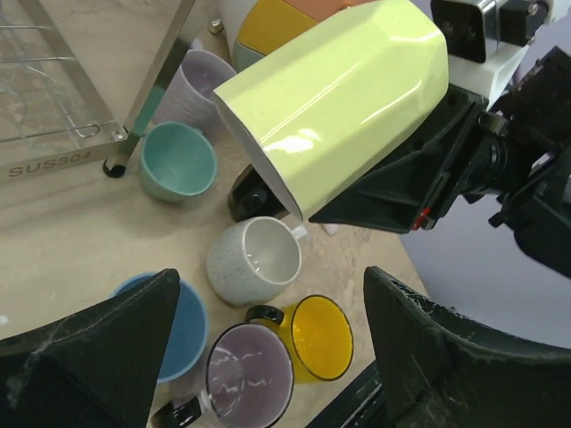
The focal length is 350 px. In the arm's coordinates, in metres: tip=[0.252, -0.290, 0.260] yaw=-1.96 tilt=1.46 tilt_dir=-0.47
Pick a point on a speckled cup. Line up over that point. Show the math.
Speckled cup: pixel (244, 258)
Going straight down, the gripper lands at: (117, 368)
Error right in the picture ≈ 0.074 m
Error up in the picture ≈ 0.099 m
Picture right, in the arm's axes = (cos(yaw), sin(yaw)) = (cos(-1.96), sin(-1.96)) = (-0.379, -0.925)
Picture up, in the arm's axes = (-sin(yaw), cos(yaw)) = (0.925, -0.379)
Move = error right × picture right + error up × picture up = 0.074 × (-0.379, -0.925) + 0.099 × (0.925, -0.379) = (0.064, -0.106) m
Target = tip + move = (0.252, -0.290) + (0.064, -0.106) = (0.316, -0.396) m
Distance to move = √(0.064² + (-0.106)²) = 0.124 m
Already lined up (within 0.02 m)? 0.124 ≥ 0.02, so no
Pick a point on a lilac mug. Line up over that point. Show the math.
Lilac mug: pixel (238, 385)
Going straight down, the gripper lands at: (117, 368)
Error right in the picture ≈ 0.118 m
Error up in the picture ≈ -0.006 m
Picture right, in the arm's axes = (cos(yaw), sin(yaw)) = (cos(-1.96), sin(-1.96)) = (-0.379, -0.925)
Picture up, in the arm's axes = (-sin(yaw), cos(yaw)) = (0.925, -0.379)
Move = error right × picture right + error up × picture up = 0.118 × (-0.379, -0.925) + (-0.006) × (0.925, -0.379) = (-0.050, -0.107) m
Target = tip + move = (0.252, -0.290) + (-0.050, -0.107) = (0.202, -0.397) m
Distance to move = √((-0.050)² + (-0.107)²) = 0.118 m
Already lined up (within 0.02 m)? 0.118 ≥ 0.02, so no
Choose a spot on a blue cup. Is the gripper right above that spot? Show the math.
Blue cup: pixel (189, 332)
Going straight down, the gripper lands at: (117, 368)
Error right in the picture ≈ 0.032 m
Error up in the picture ≈ 0.020 m
Picture right, in the arm's axes = (cos(yaw), sin(yaw)) = (cos(-1.96), sin(-1.96)) = (-0.379, -0.925)
Picture up, in the arm's axes = (-sin(yaw), cos(yaw)) = (0.925, -0.379)
Move = error right × picture right + error up × picture up = 0.032 × (-0.379, -0.925) + 0.020 × (0.925, -0.379) = (0.006, -0.037) m
Target = tip + move = (0.252, -0.290) + (0.006, -0.037) = (0.258, -0.327) m
Distance to move = √(0.006² + (-0.037)²) = 0.037 m
Lined up (within 0.02 m)? 0.037 ≥ 0.02, so no
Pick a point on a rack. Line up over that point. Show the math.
Rack: pixel (58, 125)
Going straight down, the gripper lands at: (117, 368)
Error right in the picture ≈ -0.125 m
Error up in the picture ≈ 0.231 m
Picture right, in the arm's axes = (cos(yaw), sin(yaw)) = (cos(-1.96), sin(-1.96)) = (-0.379, -0.925)
Picture up, in the arm's axes = (-sin(yaw), cos(yaw)) = (0.925, -0.379)
Move = error right × picture right + error up × picture up = -0.125 × (-0.379, -0.925) + 0.231 × (0.925, -0.379) = (0.261, 0.028) m
Target = tip + move = (0.252, -0.290) + (0.261, 0.028) = (0.513, -0.262) m
Distance to move = √(0.261² + 0.028²) = 0.262 m
Already lined up (within 0.02 m)? 0.262 ≥ 0.02, so no
